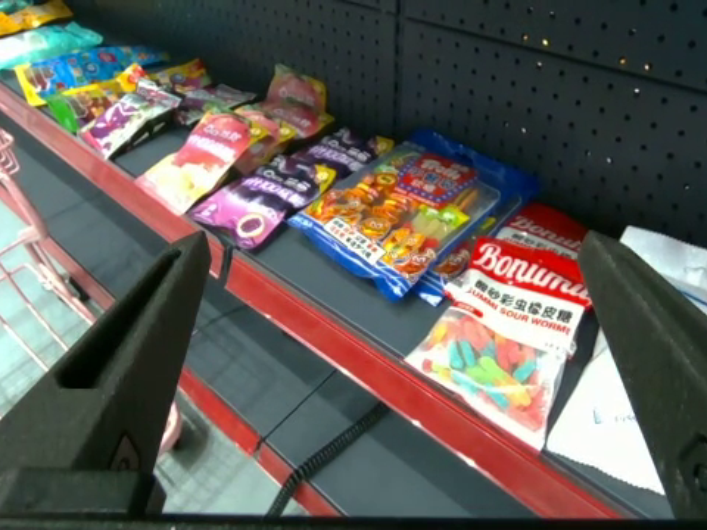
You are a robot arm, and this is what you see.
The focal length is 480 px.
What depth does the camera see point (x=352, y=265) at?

Approximately 0.467 m

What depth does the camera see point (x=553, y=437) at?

Approximately 0.367 m

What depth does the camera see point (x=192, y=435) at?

Approximately 0.894 m

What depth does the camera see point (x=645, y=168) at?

Approximately 0.476 m

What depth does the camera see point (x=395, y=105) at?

Approximately 0.642 m

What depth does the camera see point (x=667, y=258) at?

Approximately 0.418 m

